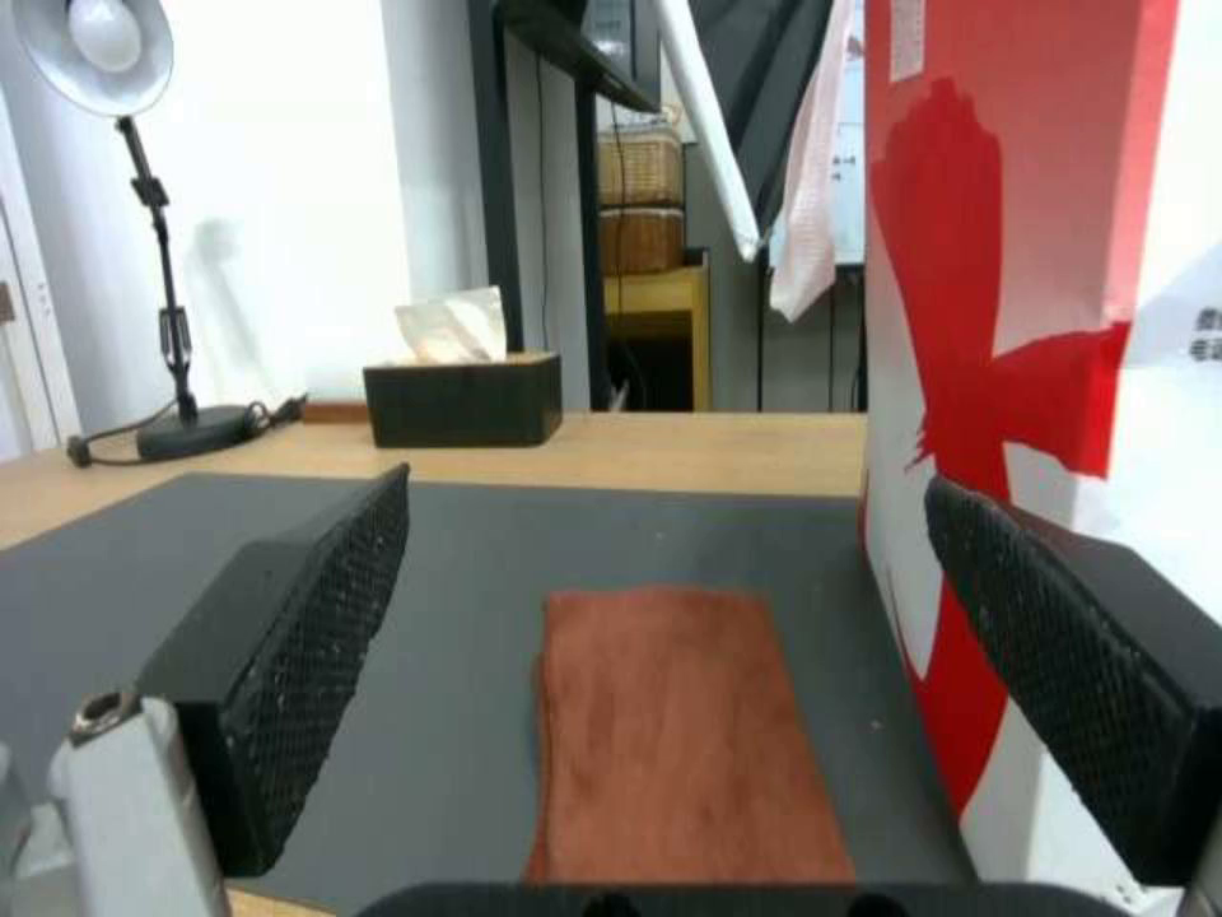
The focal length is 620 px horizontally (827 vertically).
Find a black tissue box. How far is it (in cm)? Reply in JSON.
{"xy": [456, 403], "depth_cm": 76.1}
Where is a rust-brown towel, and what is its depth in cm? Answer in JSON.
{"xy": [681, 772], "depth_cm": 23.8}
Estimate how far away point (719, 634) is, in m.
0.323
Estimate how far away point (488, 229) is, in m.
0.989
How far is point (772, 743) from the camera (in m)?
0.256
